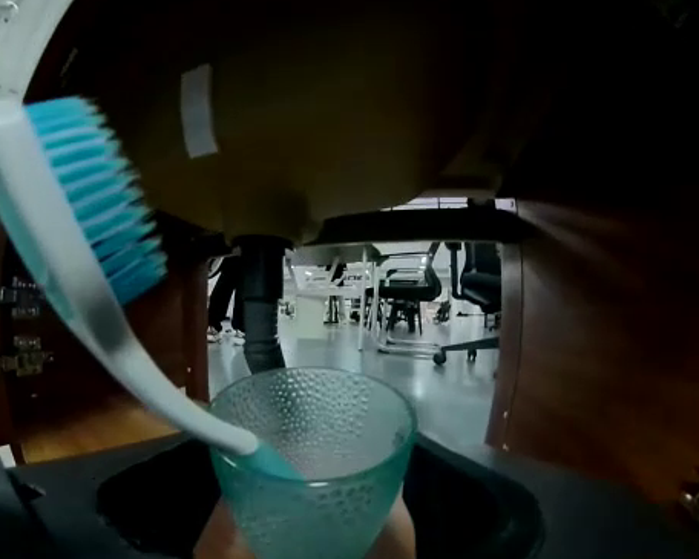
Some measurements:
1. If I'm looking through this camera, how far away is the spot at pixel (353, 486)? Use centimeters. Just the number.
5.3
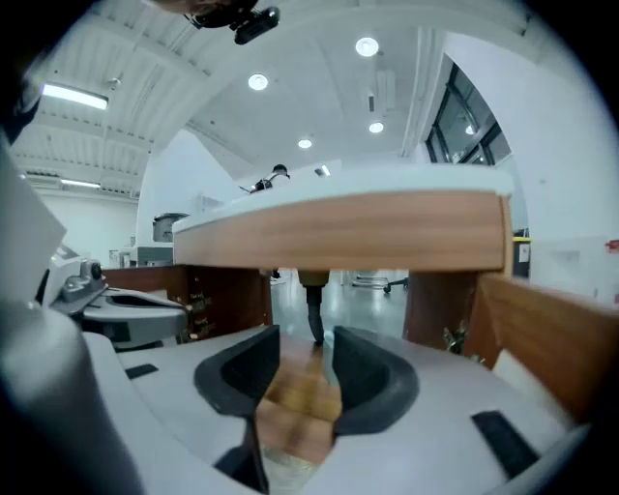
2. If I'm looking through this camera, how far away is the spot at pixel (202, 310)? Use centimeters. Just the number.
32.4
